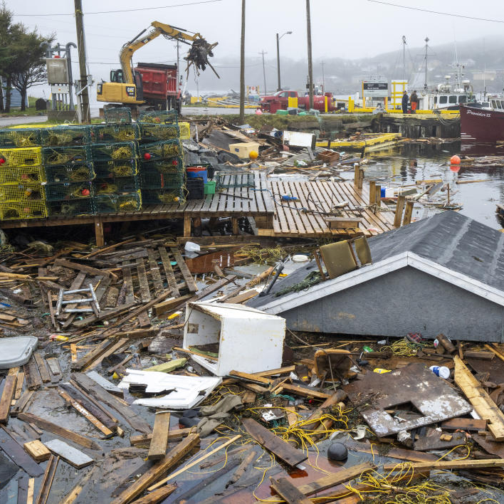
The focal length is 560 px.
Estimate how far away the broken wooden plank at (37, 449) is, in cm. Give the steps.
Edge pixels: (28, 441), (46, 460)
Actual size ≈ 23.3 cm
Size in pixels = √((46 − 28)² + (460 − 441)²) = 26 px
Distance from the camera = focal length × actual size / size in pixels = 560 × 23.3 / 26 = 501.8 cm
